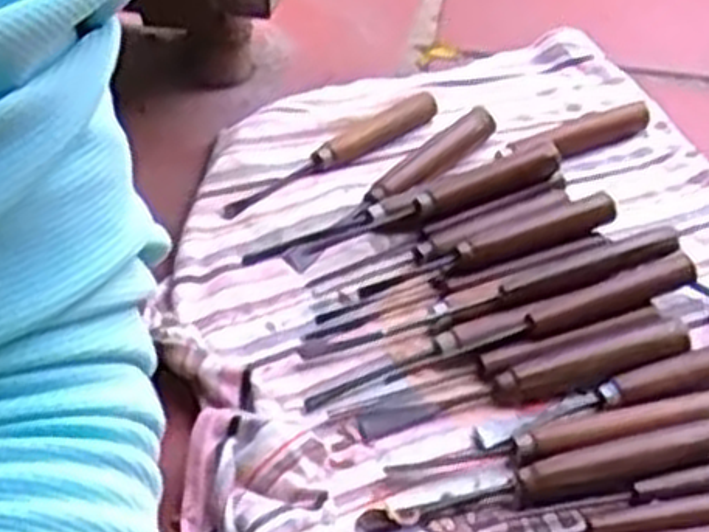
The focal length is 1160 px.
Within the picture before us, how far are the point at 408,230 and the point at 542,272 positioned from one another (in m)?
0.092

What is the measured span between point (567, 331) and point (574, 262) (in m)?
0.065

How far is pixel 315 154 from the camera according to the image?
0.808 meters

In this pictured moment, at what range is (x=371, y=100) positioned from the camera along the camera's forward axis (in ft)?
2.888

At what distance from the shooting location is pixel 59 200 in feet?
0.640

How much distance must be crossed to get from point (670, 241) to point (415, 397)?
195 millimetres

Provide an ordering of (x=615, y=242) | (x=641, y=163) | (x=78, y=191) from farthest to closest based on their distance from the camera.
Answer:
(x=641, y=163) → (x=615, y=242) → (x=78, y=191)

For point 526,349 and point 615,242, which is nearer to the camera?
point 526,349

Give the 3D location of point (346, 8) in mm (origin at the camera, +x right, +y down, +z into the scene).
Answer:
(-6, -232, 1033)

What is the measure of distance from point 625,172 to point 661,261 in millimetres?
144

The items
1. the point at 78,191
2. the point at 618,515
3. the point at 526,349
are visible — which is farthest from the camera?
the point at 526,349

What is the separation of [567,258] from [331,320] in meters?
0.153

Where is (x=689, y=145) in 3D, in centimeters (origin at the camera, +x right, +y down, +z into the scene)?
(24.5, -8.9, 83.9)

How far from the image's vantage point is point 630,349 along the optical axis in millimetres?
657

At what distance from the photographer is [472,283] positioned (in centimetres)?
69.0

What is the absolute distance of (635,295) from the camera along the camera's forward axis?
690 mm

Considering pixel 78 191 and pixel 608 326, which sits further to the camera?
pixel 608 326

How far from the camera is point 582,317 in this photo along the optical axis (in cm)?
67.1

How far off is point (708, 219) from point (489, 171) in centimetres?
15.1

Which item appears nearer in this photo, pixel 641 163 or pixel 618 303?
pixel 618 303

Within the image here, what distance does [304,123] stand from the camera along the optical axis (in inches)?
33.52

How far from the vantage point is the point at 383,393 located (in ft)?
2.113

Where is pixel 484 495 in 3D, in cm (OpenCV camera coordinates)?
(6.6, 11.5, 59.1)
